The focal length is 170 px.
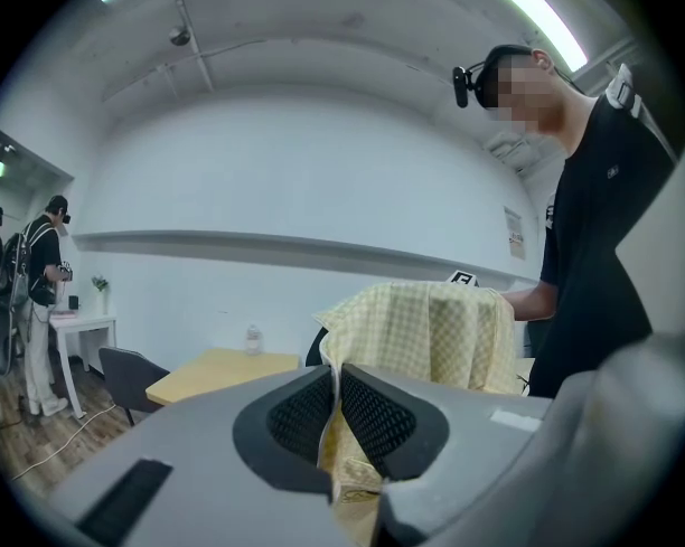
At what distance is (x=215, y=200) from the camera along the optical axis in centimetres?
91.1

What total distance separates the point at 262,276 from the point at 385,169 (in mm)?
1167

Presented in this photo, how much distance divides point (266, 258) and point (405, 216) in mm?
994

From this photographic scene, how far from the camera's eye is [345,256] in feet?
3.72

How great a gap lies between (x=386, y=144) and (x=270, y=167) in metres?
0.92

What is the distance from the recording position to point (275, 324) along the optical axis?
3.427ft

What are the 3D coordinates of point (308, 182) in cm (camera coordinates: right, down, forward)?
(-22.1, -59.7, 102.3)

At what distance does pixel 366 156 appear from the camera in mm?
1116

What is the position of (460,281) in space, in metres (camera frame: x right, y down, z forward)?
(0.328, 0.020, 0.417)

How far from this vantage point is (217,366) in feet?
2.46

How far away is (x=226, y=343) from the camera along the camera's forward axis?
97.3 centimetres

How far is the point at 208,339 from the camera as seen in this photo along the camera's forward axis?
948 mm

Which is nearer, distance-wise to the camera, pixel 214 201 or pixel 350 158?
pixel 214 201

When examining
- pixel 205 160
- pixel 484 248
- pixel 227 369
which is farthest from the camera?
pixel 484 248

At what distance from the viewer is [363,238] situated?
1051mm

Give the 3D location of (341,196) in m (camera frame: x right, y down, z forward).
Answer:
(-0.002, -0.507, 1.053)

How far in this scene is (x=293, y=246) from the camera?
109.4 cm

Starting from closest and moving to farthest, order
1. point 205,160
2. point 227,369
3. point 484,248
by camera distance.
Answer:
point 227,369, point 205,160, point 484,248

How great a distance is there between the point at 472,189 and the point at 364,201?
1.17 metres

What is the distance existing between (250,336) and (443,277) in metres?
1.49

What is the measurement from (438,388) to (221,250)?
130.4cm

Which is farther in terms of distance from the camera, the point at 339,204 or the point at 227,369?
the point at 339,204
